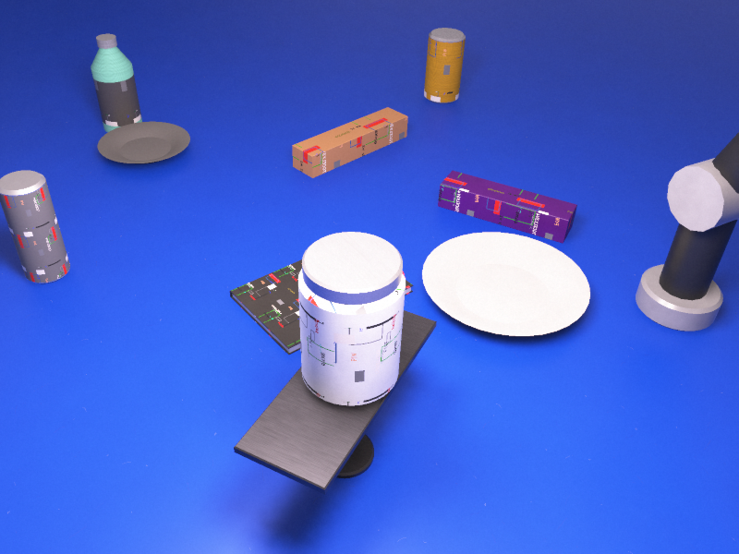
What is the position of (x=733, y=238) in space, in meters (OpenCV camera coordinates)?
(0.515, -0.054, 1.004)

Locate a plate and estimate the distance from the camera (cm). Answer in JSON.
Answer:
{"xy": [506, 283], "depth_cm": 90.0}

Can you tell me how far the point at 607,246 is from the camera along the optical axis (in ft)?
3.21

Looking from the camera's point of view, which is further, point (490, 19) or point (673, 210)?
point (490, 19)

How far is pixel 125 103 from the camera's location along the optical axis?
116.3 cm

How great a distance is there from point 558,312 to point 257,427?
1.398 ft

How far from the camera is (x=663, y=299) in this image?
32.91 inches

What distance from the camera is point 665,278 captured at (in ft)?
2.77

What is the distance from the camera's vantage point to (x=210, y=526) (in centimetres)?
62.3

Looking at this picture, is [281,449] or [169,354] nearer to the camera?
[281,449]

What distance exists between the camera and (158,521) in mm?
626

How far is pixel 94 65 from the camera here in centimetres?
113.0

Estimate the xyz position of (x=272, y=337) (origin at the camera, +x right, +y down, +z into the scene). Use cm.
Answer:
(-11.1, 6.9, 81.3)

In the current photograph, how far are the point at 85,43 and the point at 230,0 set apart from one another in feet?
1.35

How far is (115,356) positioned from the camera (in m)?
0.78

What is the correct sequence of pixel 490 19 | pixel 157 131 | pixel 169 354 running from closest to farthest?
1. pixel 169 354
2. pixel 157 131
3. pixel 490 19

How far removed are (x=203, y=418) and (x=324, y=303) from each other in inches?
10.26

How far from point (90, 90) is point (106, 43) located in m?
0.24
